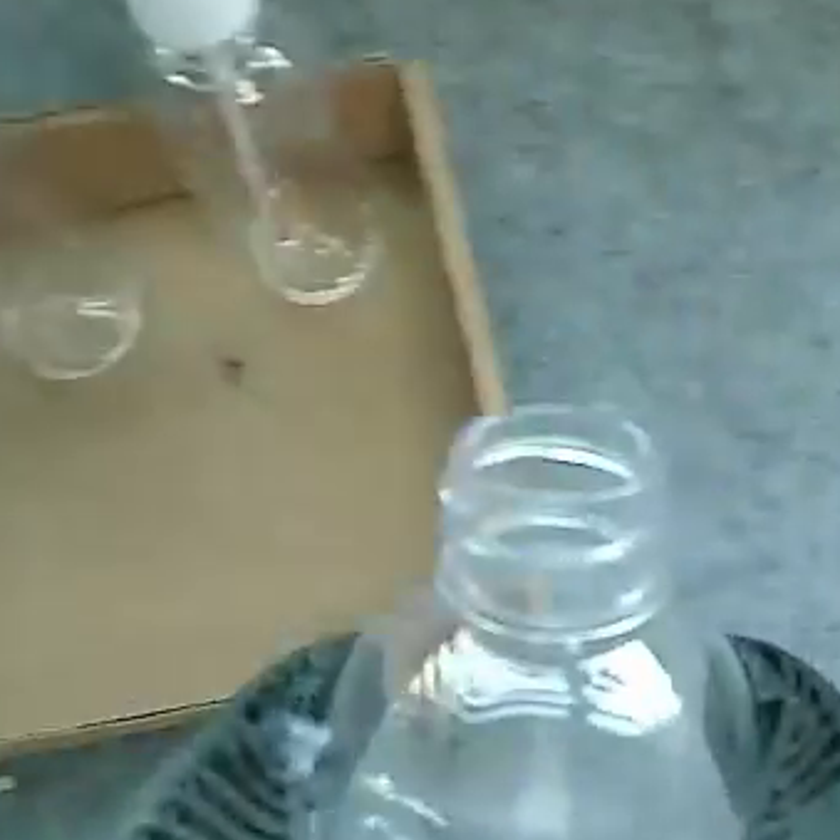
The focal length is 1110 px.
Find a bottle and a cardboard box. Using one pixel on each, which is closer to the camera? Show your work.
Bottle: pixel (246, 115), depth ≈ 24.2 cm
Cardboard box: pixel (83, 556), depth ≈ 29.6 cm
Compare the depths: 24.2 < 29.6
Closer: bottle
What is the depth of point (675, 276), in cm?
32.3
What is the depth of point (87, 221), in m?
0.322
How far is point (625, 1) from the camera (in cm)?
34.9
